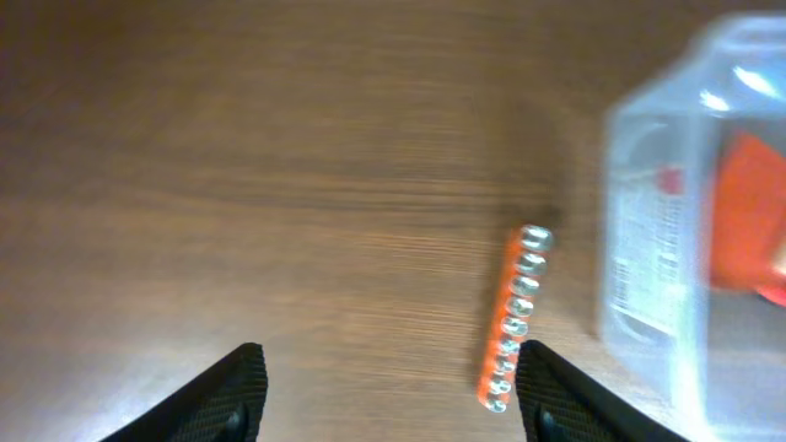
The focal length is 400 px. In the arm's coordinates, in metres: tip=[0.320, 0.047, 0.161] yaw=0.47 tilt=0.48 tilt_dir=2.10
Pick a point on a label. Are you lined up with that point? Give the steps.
Label: at (647, 190)
Going straight down, the gripper lands at: (399, 277)
Gap right in the picture ≈ 0.152 m
Gap up in the picture ≈ 0.058 m
Picture right, in the arm's axes = (cos(yaw), sin(yaw)) = (cos(0.47), sin(0.47)) = (0.892, 0.453)
Picture up, in the arm's axes = (-sin(yaw), cos(yaw)) = (-0.453, 0.892)
Move = gap right × picture right + gap up × picture up = 0.152 × (0.892, 0.453) + 0.058 × (-0.453, 0.892) = (0.109, 0.121) m
Target = tip + move = (0.320, 0.047) + (0.109, 0.121) = (0.429, 0.168) m
Length of the move = √(0.109² + 0.121²) = 0.163 m
Lined up (within 0.02 m)? 0.163 ≥ 0.02, so no
